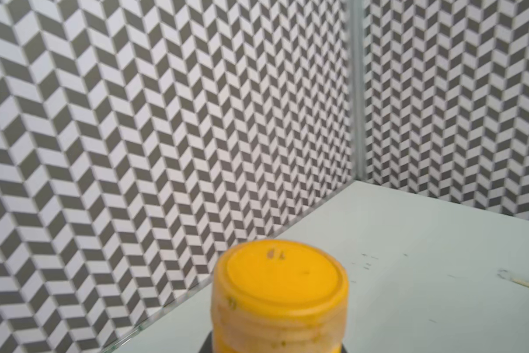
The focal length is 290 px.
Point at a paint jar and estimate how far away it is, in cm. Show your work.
Position in the image: (279, 298)
Endpoints: (213, 326), (345, 326)
Size in pixels = 345 - 213 = 132 px
Actual size ≈ 3.1 cm
Distance = focal length · actual size / size in pixels = 290 · 3.1 / 132 = 6.8 cm
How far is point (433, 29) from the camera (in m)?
0.59
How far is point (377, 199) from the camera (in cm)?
68.5
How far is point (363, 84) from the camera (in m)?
0.73
